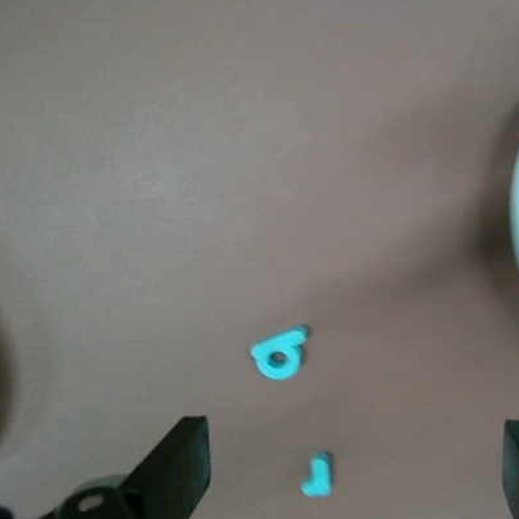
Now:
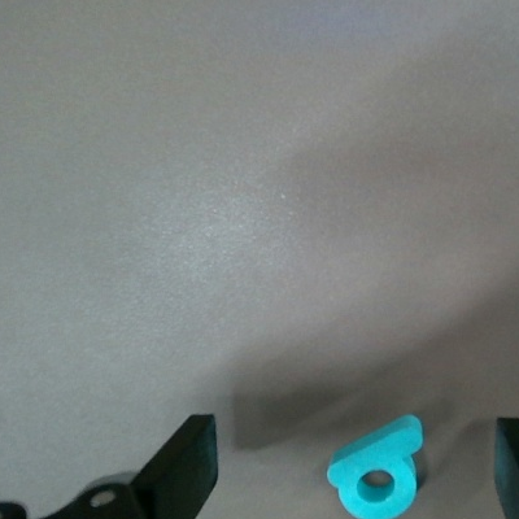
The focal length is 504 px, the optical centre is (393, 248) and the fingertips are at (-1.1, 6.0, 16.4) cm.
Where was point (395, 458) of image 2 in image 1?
[288, 346]
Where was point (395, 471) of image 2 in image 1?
[288, 352]
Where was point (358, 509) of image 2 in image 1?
[267, 371]
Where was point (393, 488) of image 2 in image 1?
[287, 361]
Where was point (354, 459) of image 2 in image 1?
[266, 345]
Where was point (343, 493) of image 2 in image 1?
[258, 362]
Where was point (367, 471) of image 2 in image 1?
[273, 352]
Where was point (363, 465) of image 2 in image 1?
[271, 348]
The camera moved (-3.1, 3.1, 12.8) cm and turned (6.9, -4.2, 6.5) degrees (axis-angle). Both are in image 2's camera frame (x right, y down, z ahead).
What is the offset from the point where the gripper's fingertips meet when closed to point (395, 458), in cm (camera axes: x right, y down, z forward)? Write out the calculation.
Match in image 1: (288, 346)
Lens distortion: small
Corrected for the turn = (288, 346) rotated by (-6.9, 4.2, -6.5) degrees = (339, 419)
Parallax in x = 339 − 395 = -56 px
Pixels from centre = 339 − 393 = -54 px
Depth = (focal length × move right − pixels from centre × move ahead) ÷ parallax = (504 × (-3.1) − (-54) × 12.8) ÷ (-56) = (-1562.4 − (-691.2)) ÷ (-56) = -871.2 ÷ (-56) = 15.6 cm
Right of the camera = (x − centre x) × depth ÷ focal length = (395 − 393) × 15.6 ÷ 504 = 0.1 cm
Down from the camera = (y − centre y) × depth ÷ focal length = (458 − 248) × 15.6 ÷ 504 = 6.5 cm
From the fingertips = (right, down, depth) − fingertips = (0.1, 6.5, 15.6) − (-1.1, 6.0, 16.4) = (1.2, 0.5, -0.8) cm
Between the fingers? yes
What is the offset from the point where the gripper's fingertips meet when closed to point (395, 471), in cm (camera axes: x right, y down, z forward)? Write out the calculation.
Match in image 1: (288, 352)
Lens distortion: small
Corrected for the turn = (288, 352) rotated by (-6.9, 4.2, -6.5) degrees = (339, 425)
Parallax in x = 339 − 395 = -56 px
Pixels from centre = 339 − 393 = -54 px
Depth = (focal length × move right − pixels from centre × move ahead) ÷ parallax = (504 × (-3.1) − (-54) × 12.8) ÷ (-56) = (-1562.4 − (-691.2)) ÷ (-56) = -871.2 ÷ (-56) = 15.6 cm
Right of the camera = (x − centre x) × depth ÷ focal length = (395 − 393) × 15.6 ÷ 504 = 0.1 cm
Down from the camera = (y − centre y) × depth ÷ focal length = (471 − 248) × 15.6 ÷ 504 = 6.9 cm
From the fingertips = (right, down, depth) − fingertips = (0.1, 6.9, 15.6) − (-1.1, 6.0, 16.4) = (1.2, 0.9, -0.8) cm
Between the fingers? yes
